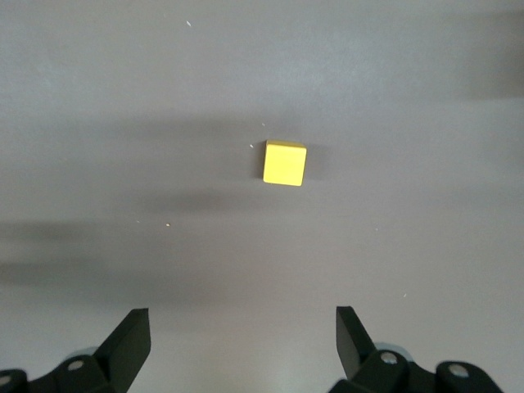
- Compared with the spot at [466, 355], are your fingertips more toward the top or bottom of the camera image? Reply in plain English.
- The fingertips are nearer the top of the camera image than the spot at [466, 355].
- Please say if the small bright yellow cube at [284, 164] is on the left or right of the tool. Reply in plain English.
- The answer is right.
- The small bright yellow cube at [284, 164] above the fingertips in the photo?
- Yes.
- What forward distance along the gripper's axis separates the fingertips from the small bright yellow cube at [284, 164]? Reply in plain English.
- Roughly 24.3 cm.
